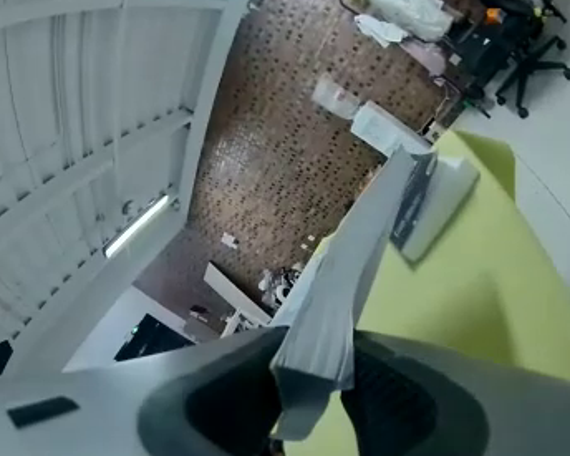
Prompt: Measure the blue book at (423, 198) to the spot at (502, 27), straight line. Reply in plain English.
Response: In the real scene, the blue book at (423, 198) and the spot at (502, 27) are separated by 155.8 cm, point to point.

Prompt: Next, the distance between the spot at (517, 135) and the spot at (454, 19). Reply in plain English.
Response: The vector from the spot at (517, 135) to the spot at (454, 19) has a length of 92.0 cm.

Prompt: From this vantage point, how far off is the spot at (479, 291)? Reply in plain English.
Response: By my estimate, the spot at (479, 291) is 21.7 cm from the camera.

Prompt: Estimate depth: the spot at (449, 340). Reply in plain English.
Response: From where the picture was taken, the spot at (449, 340) is about 22.2 cm away.

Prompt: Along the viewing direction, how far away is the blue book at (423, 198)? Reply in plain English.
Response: The blue book at (423, 198) appears at a camera distance of 35.6 cm.

